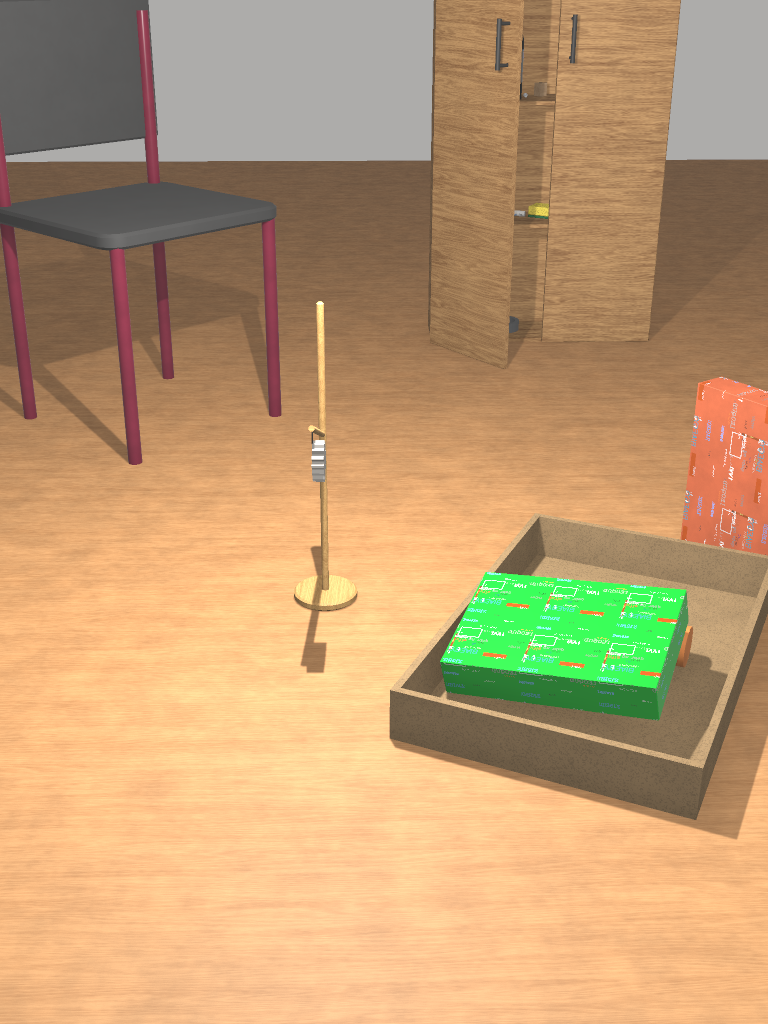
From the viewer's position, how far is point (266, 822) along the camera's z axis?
1.46 m

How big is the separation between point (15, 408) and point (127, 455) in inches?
16.25

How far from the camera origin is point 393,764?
5.137 ft

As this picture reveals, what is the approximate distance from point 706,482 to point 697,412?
0.12 meters

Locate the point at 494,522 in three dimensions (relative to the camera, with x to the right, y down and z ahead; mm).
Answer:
(199, 19, 2224)

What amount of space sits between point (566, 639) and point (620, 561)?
40.8 cm

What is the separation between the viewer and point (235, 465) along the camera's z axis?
8.089 feet

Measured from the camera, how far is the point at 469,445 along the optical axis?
2567 millimetres

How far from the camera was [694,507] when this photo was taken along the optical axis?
206.9cm

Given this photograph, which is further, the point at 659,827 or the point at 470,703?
the point at 470,703

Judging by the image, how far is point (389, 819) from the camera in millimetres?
1467

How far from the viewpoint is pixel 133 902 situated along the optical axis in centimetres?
133.9

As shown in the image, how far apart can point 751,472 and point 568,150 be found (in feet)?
4.48

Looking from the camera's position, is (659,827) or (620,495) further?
(620,495)

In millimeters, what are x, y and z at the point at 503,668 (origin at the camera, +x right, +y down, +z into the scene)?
(159, 209, 1644)

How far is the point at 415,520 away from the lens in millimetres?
2231

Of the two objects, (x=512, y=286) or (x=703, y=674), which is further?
(x=512, y=286)
